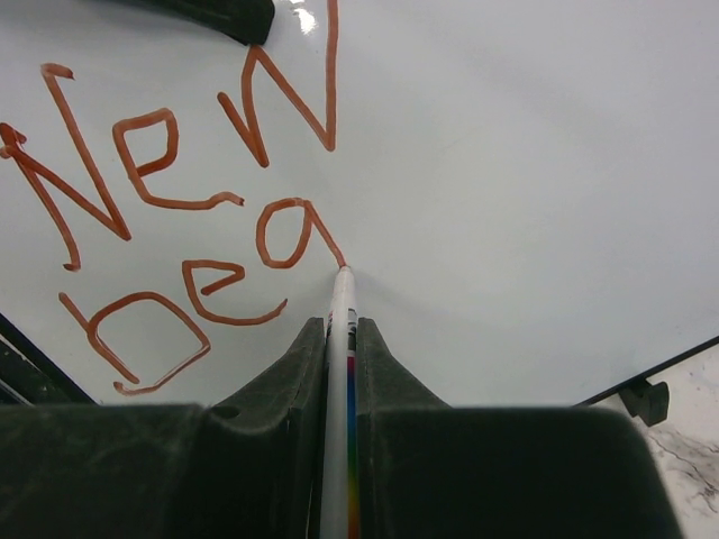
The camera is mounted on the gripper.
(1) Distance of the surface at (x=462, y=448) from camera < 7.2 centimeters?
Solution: yes
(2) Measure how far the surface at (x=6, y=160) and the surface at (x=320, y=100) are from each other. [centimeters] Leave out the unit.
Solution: 10.7
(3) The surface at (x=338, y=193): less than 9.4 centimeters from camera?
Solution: no
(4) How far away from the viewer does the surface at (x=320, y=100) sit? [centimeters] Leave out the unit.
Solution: 15.7
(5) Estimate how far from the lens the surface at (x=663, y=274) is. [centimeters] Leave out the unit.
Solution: 23.2
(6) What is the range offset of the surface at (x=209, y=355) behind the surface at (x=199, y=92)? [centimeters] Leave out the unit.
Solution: 4.7
